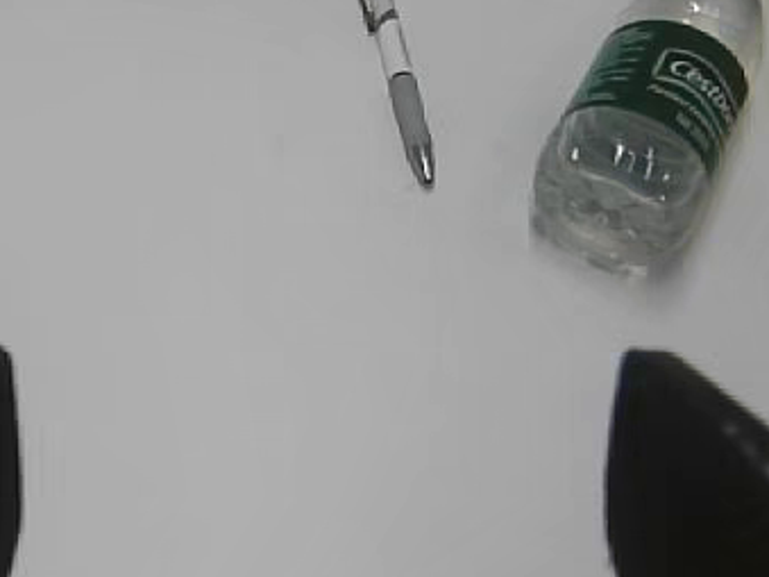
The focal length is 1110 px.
Q: Is the hand placed to the right of the bottle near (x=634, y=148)?
[A] No
[B] Yes
A: [A]
Q: If the gripper travels 55 cm the way it's pointing, do its fingertips pass the point level with the bottle?
[A] No
[B] Yes
A: [B]
